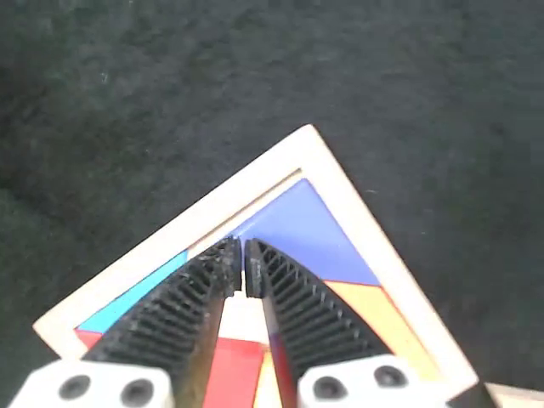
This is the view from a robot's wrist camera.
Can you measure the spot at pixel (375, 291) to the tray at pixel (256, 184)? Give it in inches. I'd say 2.4 inches.
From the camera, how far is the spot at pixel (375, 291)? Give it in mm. 147 millimeters or so.
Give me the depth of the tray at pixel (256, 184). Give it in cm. Looks like 13.8 centimeters.
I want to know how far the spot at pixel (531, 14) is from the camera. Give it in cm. Maybe 13.5 centimeters.
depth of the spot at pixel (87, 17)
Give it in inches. 5.0 inches, roughly.
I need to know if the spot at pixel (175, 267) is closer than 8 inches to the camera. yes
